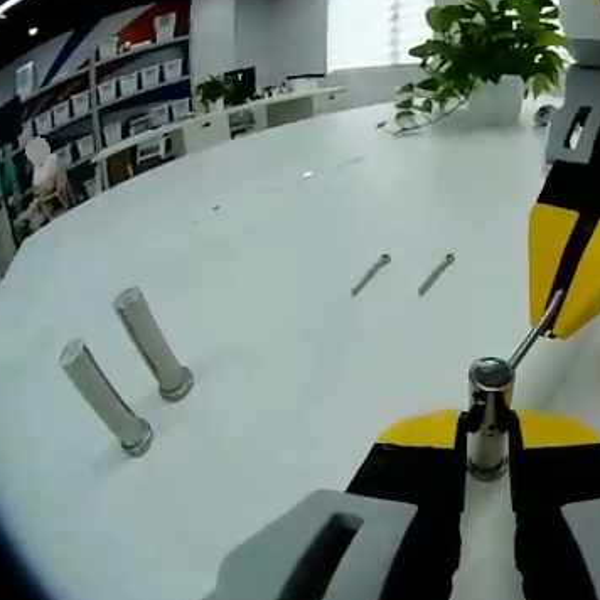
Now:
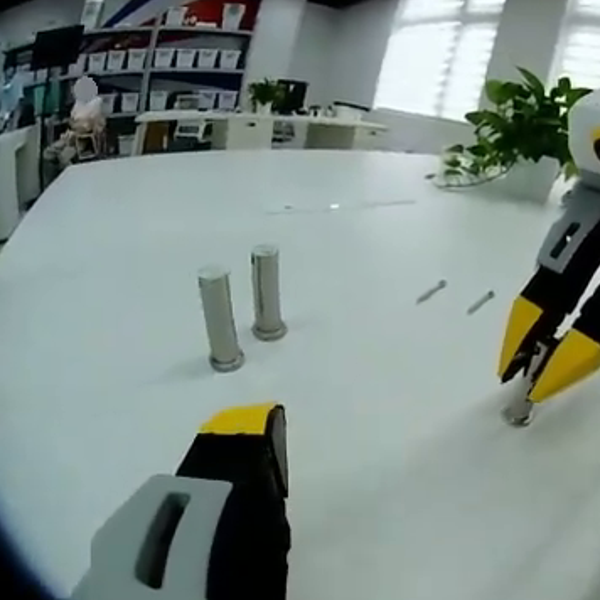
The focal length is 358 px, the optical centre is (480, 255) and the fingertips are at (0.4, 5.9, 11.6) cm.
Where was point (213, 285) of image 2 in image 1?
[75, 368]
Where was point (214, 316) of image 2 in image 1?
[97, 400]
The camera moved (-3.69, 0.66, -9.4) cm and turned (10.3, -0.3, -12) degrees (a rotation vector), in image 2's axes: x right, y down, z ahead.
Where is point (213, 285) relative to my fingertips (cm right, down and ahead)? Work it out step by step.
In image 1: (75, 368)
Lens distortion: too large to triangulate
Depth ≈ 15.7 cm
Right of the camera ≈ -14.9 cm
Down from the camera ≈ 1.7 cm
Offset = (right, down, depth) - fingertips = (-14.9, 1.7, 15.7) - (0.4, 5.9, 11.6) = (-15.3, -4.2, 4.1) cm
Would closing now pinch that exact spot? no
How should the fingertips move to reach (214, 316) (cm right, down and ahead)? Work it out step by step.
In image 1: (97, 400)
Lens distortion: too large to triangulate
Depth ≈ 16.3 cm
Right of the camera ≈ -15.5 cm
Down from the camera ≈ 3.6 cm
Offset = (right, down, depth) - fingertips = (-15.5, 3.6, 16.3) - (0.4, 5.9, 11.6) = (-15.9, -2.3, 4.7) cm
Would closing now pinch that exact spot? no
